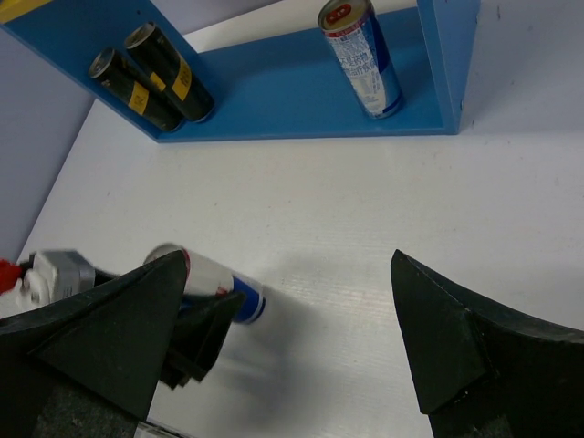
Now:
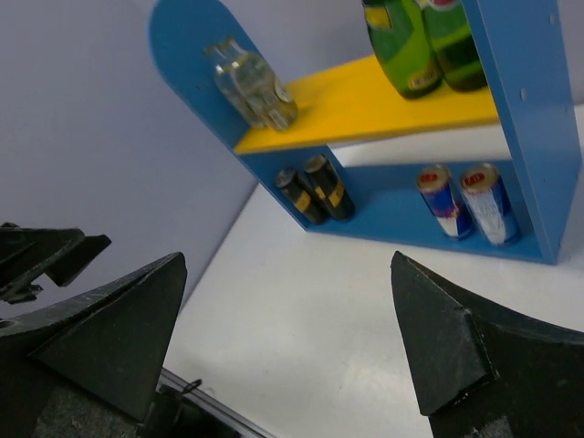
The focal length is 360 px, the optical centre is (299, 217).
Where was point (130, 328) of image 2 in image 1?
on the gripper
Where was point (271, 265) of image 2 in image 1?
[119, 194]
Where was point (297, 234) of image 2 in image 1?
[148, 151]
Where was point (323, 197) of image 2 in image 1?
[163, 87]
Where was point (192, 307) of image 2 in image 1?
hidden
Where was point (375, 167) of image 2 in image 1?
[237, 47]
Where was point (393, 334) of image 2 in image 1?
[272, 254]
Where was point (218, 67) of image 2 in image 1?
out of view
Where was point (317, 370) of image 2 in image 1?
hidden
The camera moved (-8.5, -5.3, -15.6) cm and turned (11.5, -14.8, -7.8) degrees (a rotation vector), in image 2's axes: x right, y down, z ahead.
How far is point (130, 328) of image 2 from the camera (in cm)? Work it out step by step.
Match in image 1: it moves with the camera, so can't triangulate
Estimated depth ≈ 10.4 cm
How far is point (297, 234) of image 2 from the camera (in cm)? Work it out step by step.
Match in image 1: (148, 151)
Lens distortion: small
With the camera's turn undone = (148, 151) rotated by (-11.5, 14.8, 7.8) degrees = (255, 214)
Disparity in x = 255 − 297 = -42 px
Pixels from centre = 255 − 299 = -44 px
Depth = (focal length × move right − pixels from centre × move ahead) / disparity = (360 × (-8.5) − (-44) × (-15.6)) / (-42) = (-3060 − 686.4) / (-42) = -3746.4 / (-42) = 89.2 cm
